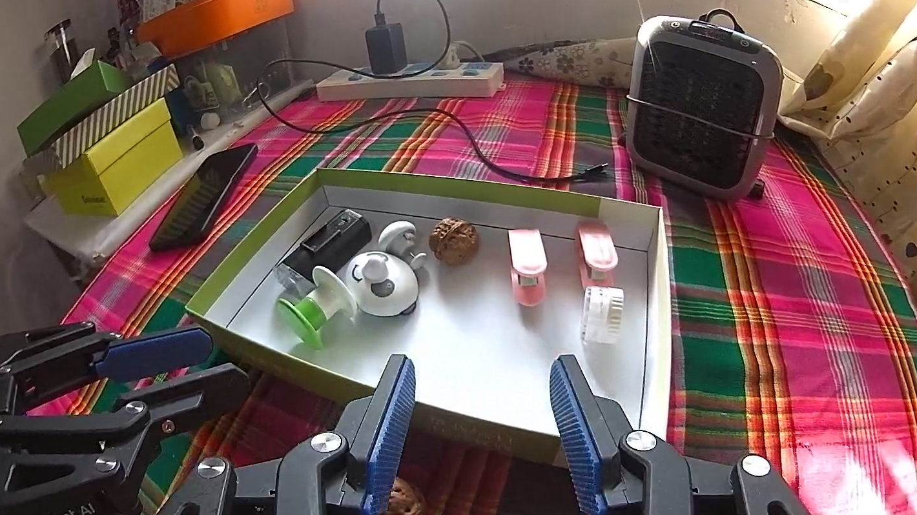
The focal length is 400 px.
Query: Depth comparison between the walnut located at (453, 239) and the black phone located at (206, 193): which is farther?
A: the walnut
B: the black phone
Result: B
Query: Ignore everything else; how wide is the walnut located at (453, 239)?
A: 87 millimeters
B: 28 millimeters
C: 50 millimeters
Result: B
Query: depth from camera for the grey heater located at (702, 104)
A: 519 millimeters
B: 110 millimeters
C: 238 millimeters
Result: C
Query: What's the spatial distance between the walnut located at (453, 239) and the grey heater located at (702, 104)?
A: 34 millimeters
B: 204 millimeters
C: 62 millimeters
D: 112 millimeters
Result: B
